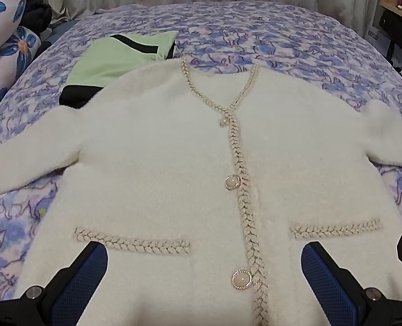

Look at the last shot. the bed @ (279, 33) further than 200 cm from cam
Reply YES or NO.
NO
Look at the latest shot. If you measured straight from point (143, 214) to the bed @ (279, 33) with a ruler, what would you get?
77.0 cm
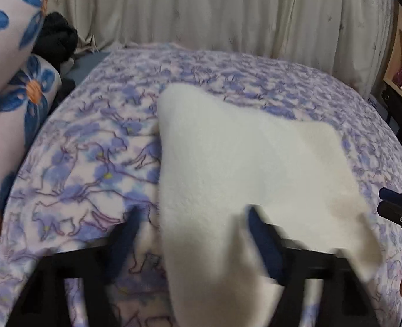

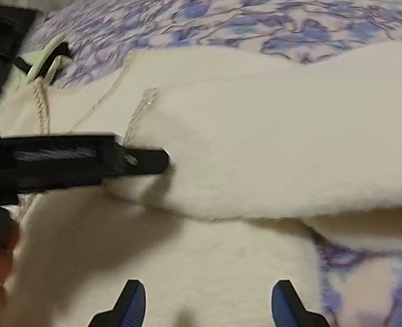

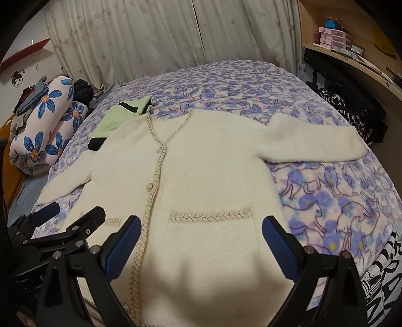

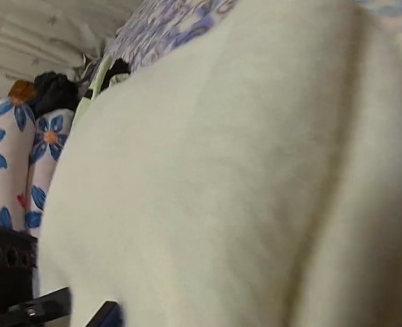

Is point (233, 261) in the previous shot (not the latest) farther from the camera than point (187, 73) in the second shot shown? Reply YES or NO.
NO
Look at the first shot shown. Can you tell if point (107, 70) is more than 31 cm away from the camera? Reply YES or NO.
YES
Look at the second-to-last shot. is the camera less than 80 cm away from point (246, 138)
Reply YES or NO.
YES
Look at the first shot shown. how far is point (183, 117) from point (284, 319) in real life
34.7 cm
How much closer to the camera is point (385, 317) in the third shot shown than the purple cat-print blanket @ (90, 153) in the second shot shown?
16.9 cm
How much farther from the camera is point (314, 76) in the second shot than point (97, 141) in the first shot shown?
35.3 cm
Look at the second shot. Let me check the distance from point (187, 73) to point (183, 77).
4.5 cm
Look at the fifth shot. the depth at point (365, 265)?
5.9 cm
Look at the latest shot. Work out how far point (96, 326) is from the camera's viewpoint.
8.5 cm
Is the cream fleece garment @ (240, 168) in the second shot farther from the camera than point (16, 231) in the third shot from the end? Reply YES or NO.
YES
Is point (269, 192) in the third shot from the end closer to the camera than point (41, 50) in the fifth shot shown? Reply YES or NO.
YES
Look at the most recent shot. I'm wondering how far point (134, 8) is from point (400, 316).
154.6 cm
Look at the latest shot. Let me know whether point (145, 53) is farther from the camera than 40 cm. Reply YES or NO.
YES
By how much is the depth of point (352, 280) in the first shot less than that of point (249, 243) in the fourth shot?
14.7 cm
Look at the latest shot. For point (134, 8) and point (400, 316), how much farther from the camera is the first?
120.4 cm
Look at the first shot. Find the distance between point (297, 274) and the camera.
21.3 cm
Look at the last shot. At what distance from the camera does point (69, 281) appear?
15.9 cm
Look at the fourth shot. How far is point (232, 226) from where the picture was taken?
23.9 cm
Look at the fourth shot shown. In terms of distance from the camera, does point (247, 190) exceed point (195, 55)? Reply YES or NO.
NO
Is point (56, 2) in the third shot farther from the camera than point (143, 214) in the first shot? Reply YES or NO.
YES
